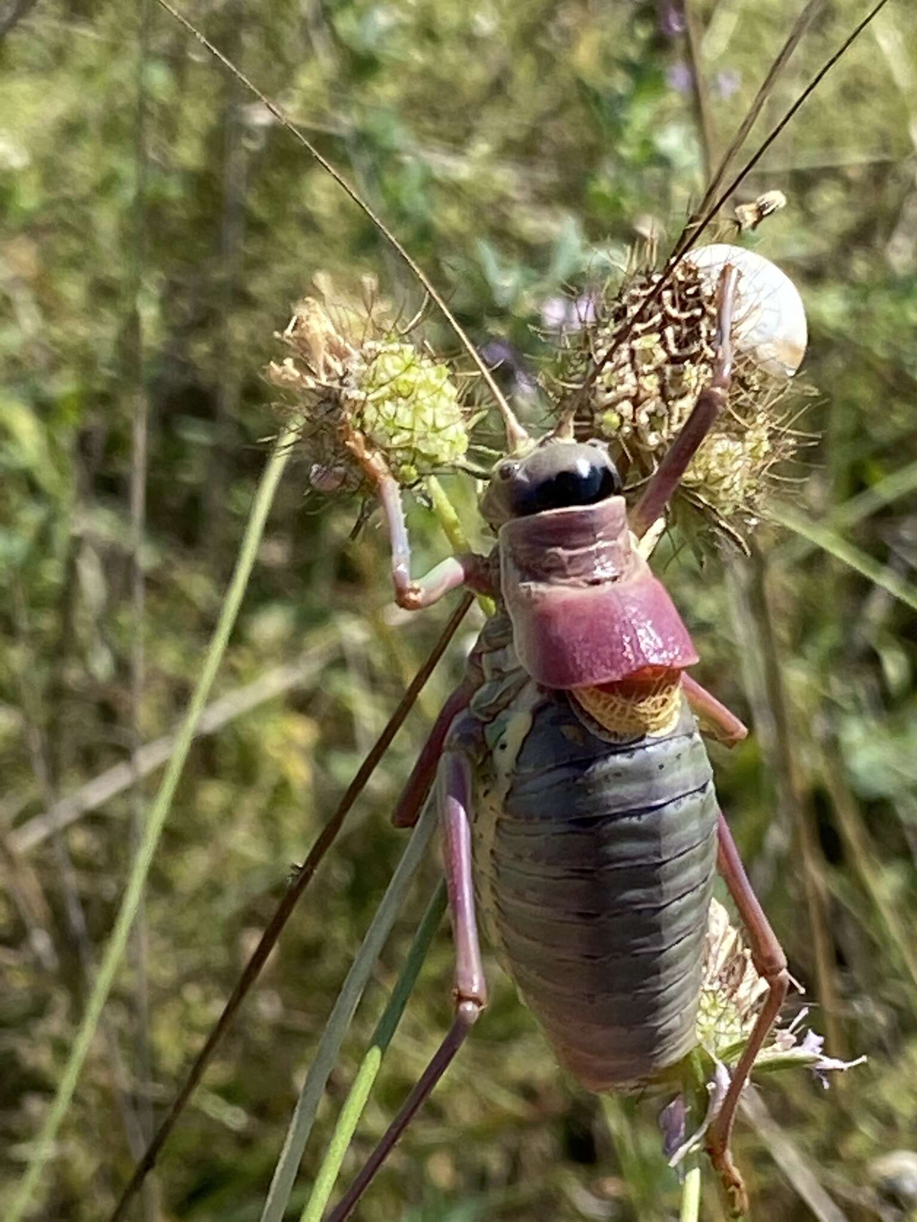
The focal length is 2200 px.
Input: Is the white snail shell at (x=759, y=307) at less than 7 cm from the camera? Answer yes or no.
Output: no
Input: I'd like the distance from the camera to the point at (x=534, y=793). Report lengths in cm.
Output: 10.0 cm
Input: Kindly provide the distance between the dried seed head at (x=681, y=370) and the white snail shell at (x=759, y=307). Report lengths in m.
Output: 0.005 m
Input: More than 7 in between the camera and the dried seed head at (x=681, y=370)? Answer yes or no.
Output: no
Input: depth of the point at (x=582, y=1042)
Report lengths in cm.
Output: 10.3 cm
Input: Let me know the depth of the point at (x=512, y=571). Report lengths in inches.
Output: 3.9 in
